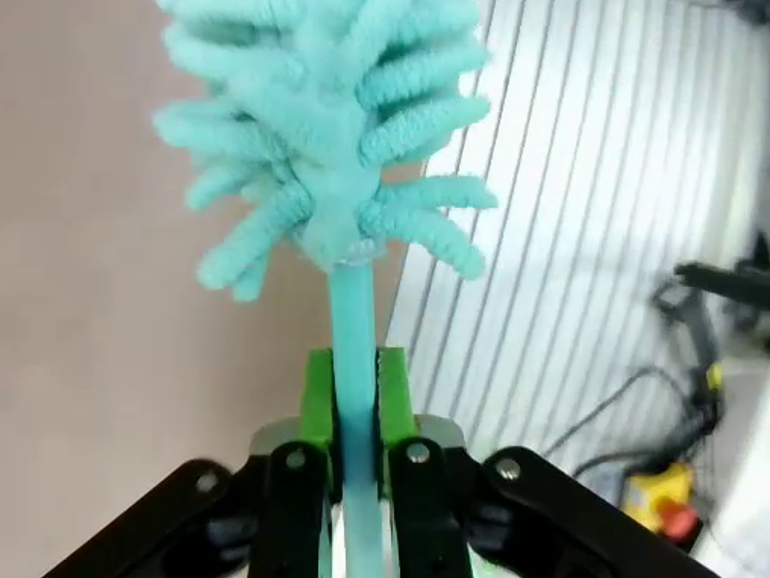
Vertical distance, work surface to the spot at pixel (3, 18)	5.9 in
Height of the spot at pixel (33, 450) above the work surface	5.8 in
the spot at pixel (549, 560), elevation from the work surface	15.9 in
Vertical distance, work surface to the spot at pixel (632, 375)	0.0 in
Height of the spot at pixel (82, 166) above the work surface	5.8 in
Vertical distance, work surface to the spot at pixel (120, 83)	5.8 in
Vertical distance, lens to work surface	18.7 in
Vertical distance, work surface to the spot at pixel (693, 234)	0.0 in
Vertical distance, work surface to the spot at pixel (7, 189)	5.8 in
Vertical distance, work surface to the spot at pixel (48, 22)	5.9 in
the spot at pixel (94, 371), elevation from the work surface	5.8 in
